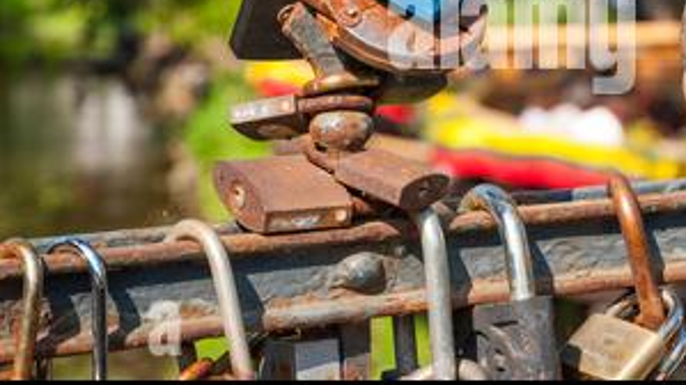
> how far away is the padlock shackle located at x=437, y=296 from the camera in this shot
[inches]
34 inches
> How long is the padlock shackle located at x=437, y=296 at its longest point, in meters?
0.06 meters
